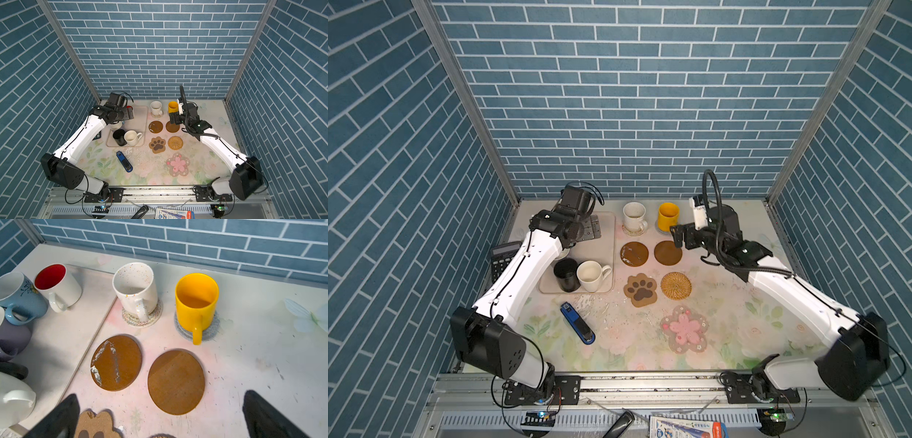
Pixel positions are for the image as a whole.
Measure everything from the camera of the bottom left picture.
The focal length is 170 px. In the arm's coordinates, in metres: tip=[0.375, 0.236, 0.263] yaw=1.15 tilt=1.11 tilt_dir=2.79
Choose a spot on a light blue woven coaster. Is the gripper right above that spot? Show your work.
Light blue woven coaster: at (210, 329)
Where the gripper would land: (177, 426)
Error right in the picture ≈ 0.089 m
Error up in the picture ≈ 0.167 m
Picture right, in the arm's axes = (cos(yaw), sin(yaw)) = (cos(1.15), sin(1.15)) = (0.408, 0.913)
Picture up, in the arm's axes = (-sin(yaw), cos(yaw)) = (-0.913, 0.408)
Move = error right * picture right + error up * picture up = 0.089 * (0.408, 0.913) + 0.167 * (-0.913, 0.408) = (-0.116, 0.149) m
New position = tip + move = (0.375, 0.236) + (-0.116, 0.149) = (0.259, 0.385) m
Distance to move = sqrt((-0.116)^2 + 0.149^2) = 0.189 m
Lined up (within 0.02 m)? 0.189 >= 0.02, so no
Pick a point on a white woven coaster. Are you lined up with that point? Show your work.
White woven coaster: at (155, 317)
Where the gripper would land: (177, 426)
Error right in the picture ≈ -0.036 m
Error up in the picture ≈ 0.203 m
Picture right, in the arm's axes = (cos(yaw), sin(yaw)) = (cos(1.15), sin(1.15)) = (0.408, 0.913)
Picture up, in the arm's axes = (-sin(yaw), cos(yaw)) = (-0.913, 0.408)
Move = error right * picture right + error up * picture up = -0.036 * (0.408, 0.913) + 0.203 * (-0.913, 0.408) = (-0.200, 0.050) m
New position = tip + move = (0.375, 0.236) + (-0.200, 0.050) = (0.175, 0.286) m
Distance to move = sqrt((-0.200)^2 + 0.050^2) = 0.206 m
Lined up (within 0.02 m)? 0.206 >= 0.02, so no
